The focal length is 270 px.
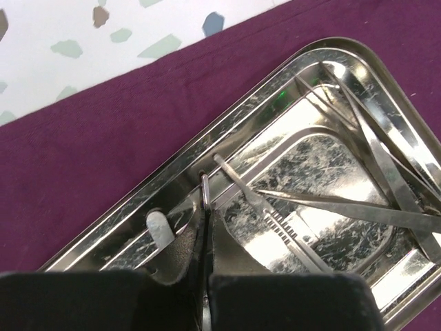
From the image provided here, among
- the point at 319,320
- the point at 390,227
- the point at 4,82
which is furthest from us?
the point at 390,227

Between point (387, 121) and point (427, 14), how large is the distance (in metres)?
0.067

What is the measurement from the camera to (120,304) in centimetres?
3.1

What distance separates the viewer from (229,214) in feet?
0.506

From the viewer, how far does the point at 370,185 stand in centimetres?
15.9

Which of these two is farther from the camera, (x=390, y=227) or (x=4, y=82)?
(x=390, y=227)

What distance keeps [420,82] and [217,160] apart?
131 mm

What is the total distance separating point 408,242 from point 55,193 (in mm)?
209

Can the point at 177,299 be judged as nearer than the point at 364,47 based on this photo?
Yes

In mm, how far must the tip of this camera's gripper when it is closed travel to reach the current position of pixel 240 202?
19

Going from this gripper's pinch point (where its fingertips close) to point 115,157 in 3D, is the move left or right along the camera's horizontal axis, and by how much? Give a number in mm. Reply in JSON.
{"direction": "left", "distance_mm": 52}

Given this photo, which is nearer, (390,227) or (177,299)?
(177,299)

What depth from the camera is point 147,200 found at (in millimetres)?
149

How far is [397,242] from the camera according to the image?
163 millimetres

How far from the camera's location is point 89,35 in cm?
14.3

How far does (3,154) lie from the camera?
0.141 metres

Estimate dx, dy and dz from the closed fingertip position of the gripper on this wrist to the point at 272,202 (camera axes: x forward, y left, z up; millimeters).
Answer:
(7, -36, 4)

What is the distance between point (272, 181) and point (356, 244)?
0.065 meters

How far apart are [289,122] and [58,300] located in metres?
0.141

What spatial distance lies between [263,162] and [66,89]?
116 mm

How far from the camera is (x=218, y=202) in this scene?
15.3 cm

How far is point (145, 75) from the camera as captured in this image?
14.6 cm

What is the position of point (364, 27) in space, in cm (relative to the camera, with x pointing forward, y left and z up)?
(15.4, -8.1, 8.1)

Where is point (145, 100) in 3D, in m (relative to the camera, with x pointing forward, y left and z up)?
(0.146, 0.044, 0.037)

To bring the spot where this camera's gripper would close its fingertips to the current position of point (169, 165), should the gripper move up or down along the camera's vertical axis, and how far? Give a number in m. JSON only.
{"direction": "up", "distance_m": 0.025}

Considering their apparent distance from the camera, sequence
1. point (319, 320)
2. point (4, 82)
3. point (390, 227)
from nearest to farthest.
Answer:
1. point (319, 320)
2. point (4, 82)
3. point (390, 227)

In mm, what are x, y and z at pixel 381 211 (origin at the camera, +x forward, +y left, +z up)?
(159, -94, -26)
